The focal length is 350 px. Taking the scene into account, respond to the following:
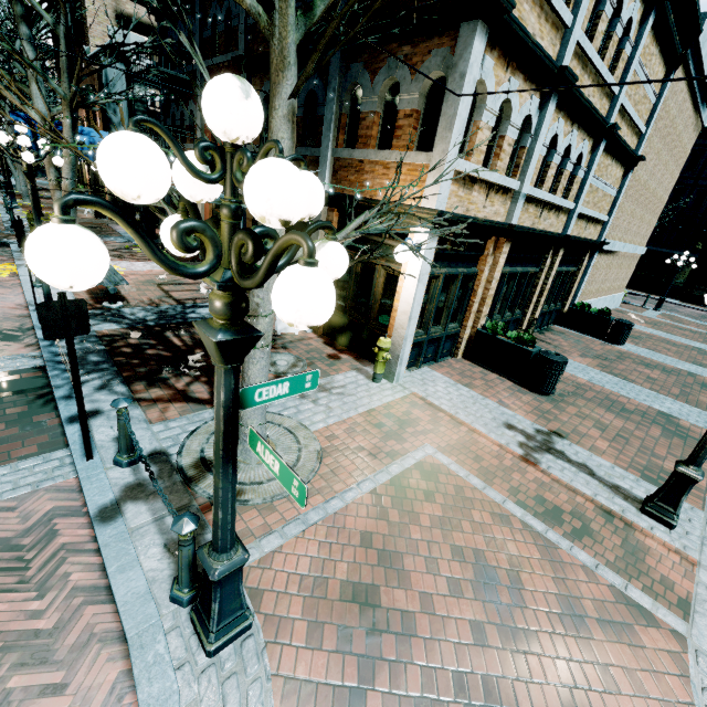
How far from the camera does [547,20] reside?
623 centimetres

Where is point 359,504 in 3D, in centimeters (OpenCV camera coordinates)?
(7, 184, 431)

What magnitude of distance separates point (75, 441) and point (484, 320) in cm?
851

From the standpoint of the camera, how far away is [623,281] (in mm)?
20125

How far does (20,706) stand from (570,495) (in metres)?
6.03

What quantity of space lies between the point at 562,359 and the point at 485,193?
12.7 ft

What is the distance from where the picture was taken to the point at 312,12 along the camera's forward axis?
314cm

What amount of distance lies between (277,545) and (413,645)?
1.52 m

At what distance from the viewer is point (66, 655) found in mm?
2672

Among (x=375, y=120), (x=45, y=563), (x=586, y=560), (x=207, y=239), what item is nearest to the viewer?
(x=207, y=239)

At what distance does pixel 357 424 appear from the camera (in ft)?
19.1

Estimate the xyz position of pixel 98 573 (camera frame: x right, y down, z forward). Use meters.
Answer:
(-2.32, 2.01, 3.22)

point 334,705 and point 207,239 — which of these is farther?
point 334,705

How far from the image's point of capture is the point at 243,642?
2816 mm

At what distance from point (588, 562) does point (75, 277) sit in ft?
17.5

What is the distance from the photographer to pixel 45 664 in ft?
8.55

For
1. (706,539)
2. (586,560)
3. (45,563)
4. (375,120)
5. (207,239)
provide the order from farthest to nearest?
(375,120) > (706,539) > (586,560) > (45,563) > (207,239)

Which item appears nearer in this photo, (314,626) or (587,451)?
(314,626)

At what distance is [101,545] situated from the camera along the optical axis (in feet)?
10.9

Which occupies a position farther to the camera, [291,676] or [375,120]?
[375,120]

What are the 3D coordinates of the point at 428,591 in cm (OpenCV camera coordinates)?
(73, 232, 345)

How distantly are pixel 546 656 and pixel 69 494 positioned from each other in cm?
502

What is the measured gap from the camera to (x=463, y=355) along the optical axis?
939cm
